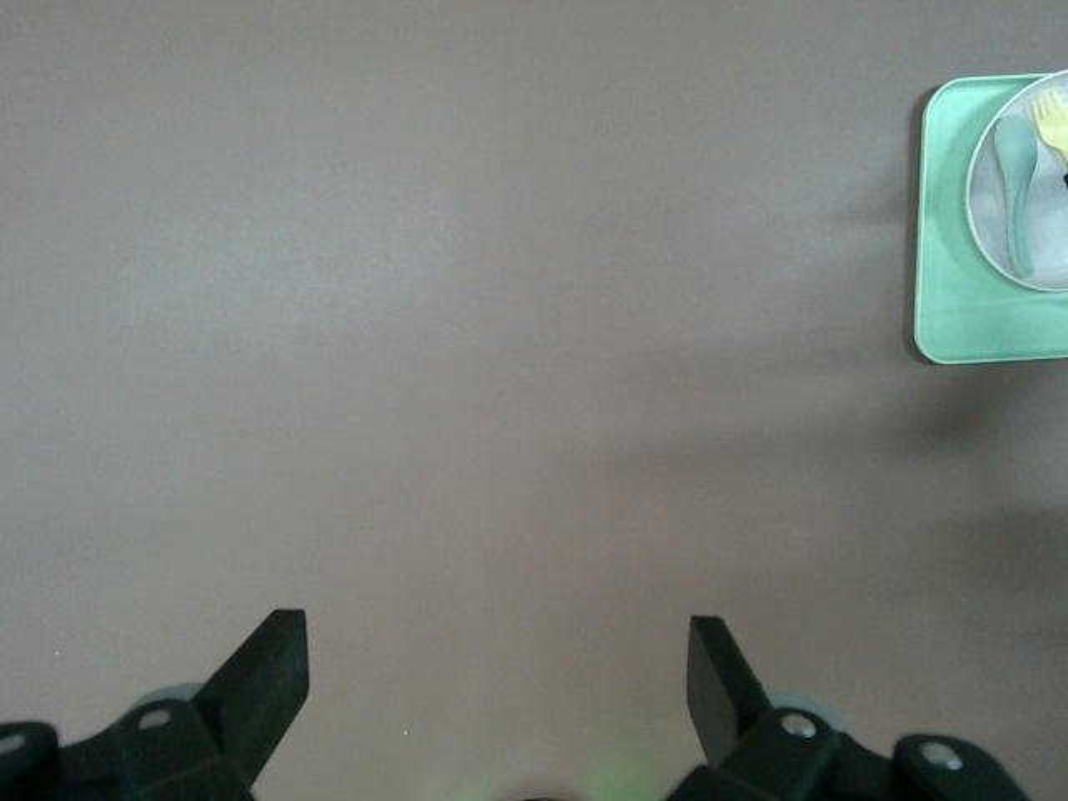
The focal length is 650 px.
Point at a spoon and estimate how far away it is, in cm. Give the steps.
Pixel: (1013, 134)
Edge pixels: (1016, 114), (1016, 266)
Size in the image = 266 - 114 = 152 px
Actual size ≈ 13.7 cm
Depth = focal length * actual size / size in the image = 650 * 13.7 / 152 = 58.6 cm
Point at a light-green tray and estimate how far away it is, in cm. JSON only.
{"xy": [973, 316], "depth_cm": 63.4}
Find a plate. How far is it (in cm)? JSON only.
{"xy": [985, 191], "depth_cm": 60.2}
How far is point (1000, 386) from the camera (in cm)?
65.1
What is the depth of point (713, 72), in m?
0.599
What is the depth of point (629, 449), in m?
0.653
